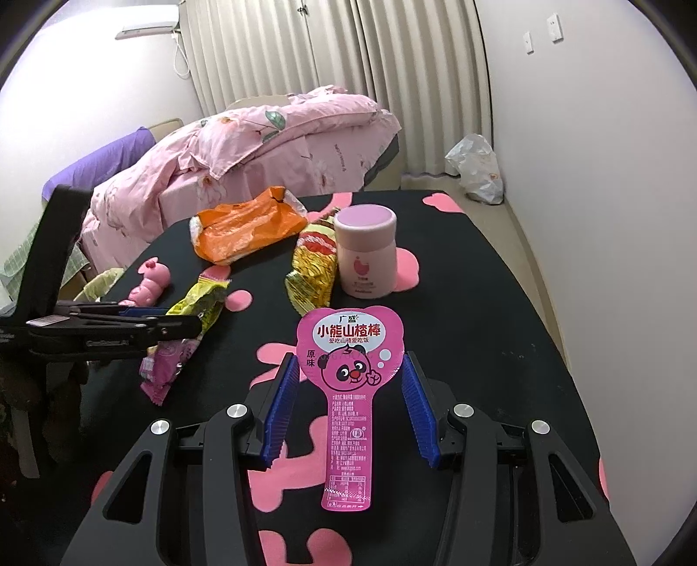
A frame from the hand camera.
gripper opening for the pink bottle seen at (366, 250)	4.7 cm
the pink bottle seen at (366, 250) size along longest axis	7.8 cm
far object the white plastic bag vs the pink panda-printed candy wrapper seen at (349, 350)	the white plastic bag
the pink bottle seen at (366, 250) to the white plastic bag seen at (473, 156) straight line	160.4 cm
